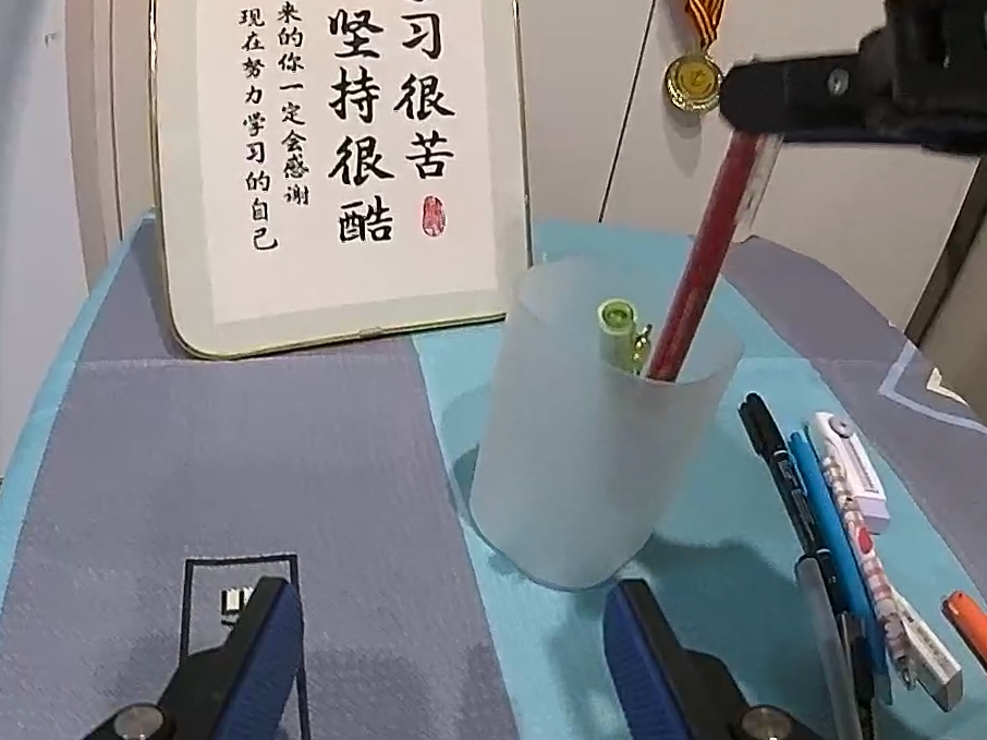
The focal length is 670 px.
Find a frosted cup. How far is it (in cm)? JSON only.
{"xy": [588, 447], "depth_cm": 19.3}
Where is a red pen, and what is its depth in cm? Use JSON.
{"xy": [685, 324], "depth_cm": 17.5}
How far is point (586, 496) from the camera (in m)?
0.204
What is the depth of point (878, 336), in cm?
44.8
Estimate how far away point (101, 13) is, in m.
0.474
